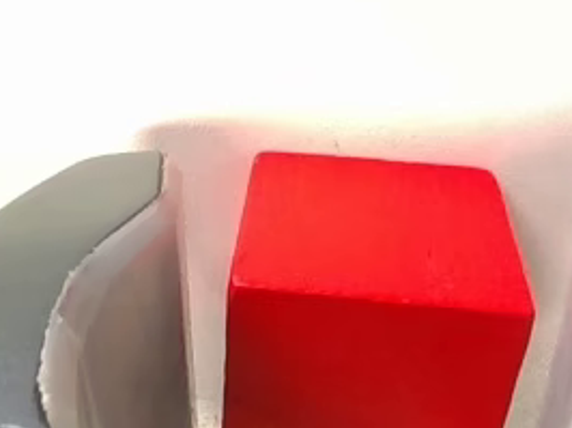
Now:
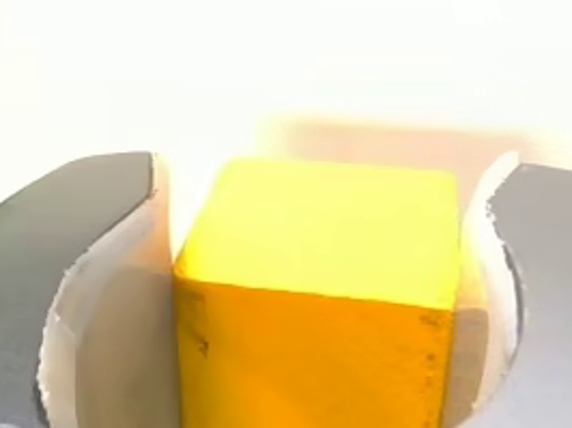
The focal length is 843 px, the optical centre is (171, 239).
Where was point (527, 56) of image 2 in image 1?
out of view
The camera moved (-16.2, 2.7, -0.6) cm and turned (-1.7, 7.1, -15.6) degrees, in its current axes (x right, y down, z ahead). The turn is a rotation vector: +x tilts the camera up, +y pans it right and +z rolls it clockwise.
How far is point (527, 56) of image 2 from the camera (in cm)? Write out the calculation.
Match in image 1: out of view, so can't triangulate
Depth by eye ≈ 17.9 cm
